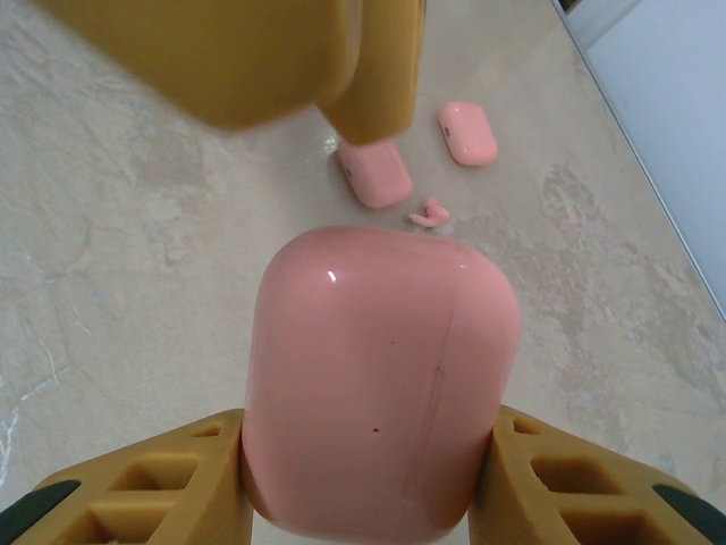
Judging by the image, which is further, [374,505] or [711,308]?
[711,308]

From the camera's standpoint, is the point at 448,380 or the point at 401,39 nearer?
the point at 448,380

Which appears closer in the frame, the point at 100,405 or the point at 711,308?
the point at 100,405

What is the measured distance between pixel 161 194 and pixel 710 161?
0.623 metres

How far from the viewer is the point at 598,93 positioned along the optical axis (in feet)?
1.762

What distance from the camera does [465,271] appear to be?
69 millimetres

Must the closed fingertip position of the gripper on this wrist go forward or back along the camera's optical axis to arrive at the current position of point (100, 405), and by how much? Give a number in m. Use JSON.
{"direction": "forward", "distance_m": 0.117}

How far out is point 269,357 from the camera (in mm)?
69

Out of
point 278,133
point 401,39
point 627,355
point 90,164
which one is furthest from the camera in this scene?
point 627,355

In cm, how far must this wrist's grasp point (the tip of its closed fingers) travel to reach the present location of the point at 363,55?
8.3

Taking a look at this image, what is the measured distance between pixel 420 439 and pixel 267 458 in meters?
0.025

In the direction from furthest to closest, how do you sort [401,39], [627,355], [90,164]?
[627,355] → [90,164] → [401,39]

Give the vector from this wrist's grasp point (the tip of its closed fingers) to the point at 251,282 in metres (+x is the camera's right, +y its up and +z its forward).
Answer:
(-0.065, 0.027, 0.172)

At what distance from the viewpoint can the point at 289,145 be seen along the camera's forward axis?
313 millimetres

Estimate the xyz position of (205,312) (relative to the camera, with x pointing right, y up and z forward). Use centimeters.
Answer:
(-8.6, -2.4, 24.8)

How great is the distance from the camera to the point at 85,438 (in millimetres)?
204

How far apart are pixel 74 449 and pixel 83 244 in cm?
10.1

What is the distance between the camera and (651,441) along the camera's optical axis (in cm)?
36.4

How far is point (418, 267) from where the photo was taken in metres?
0.067

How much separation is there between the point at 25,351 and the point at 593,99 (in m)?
0.590

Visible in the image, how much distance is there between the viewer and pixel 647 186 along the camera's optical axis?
1.664 feet

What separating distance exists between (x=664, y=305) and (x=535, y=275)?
17.0cm

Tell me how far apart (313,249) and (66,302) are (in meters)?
0.206

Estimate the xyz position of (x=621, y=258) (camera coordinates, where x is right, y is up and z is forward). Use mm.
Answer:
(256, 11, 436)

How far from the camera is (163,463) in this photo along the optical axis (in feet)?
0.237

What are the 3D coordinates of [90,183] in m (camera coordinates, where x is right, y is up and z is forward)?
(-0.150, 0.048, 0.246)

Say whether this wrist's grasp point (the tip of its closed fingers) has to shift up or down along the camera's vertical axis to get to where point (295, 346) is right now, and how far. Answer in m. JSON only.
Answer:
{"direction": "up", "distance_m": 0.022}
